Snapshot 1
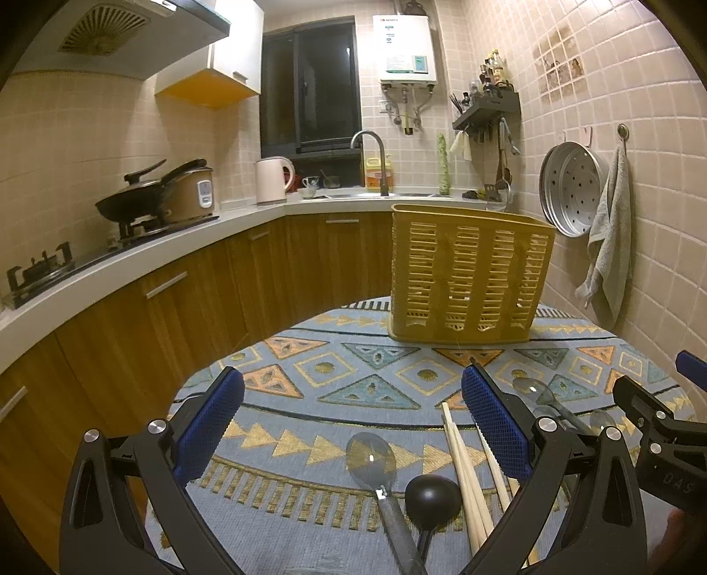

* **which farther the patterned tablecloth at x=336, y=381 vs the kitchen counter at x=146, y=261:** The kitchen counter
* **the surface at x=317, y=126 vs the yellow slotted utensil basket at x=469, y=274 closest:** The yellow slotted utensil basket at x=469, y=274
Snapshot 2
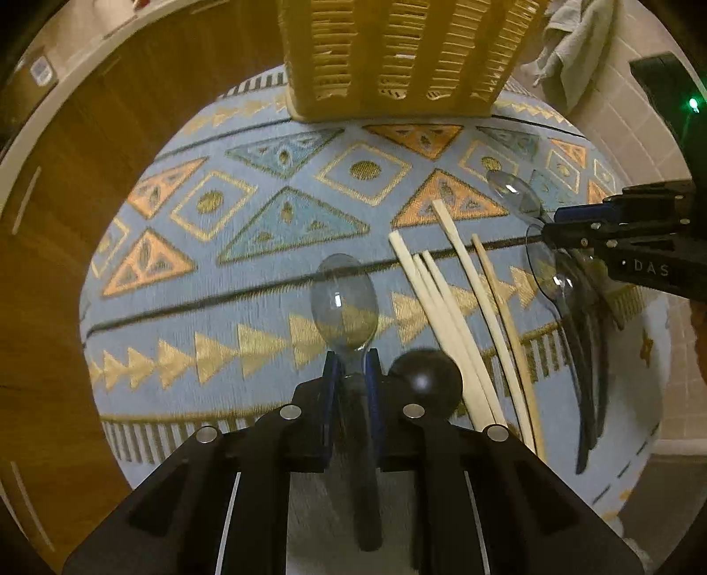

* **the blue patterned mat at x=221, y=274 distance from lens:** 0.14 m
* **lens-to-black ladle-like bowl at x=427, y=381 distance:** 0.12 m
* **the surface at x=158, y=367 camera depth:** 0.12 m
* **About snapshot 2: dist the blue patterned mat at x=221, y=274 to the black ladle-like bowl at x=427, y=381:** 0.12 m
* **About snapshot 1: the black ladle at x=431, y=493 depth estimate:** 0.13 m
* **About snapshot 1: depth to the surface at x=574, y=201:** 0.56 m
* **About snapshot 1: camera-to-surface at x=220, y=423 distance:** 0.08 m
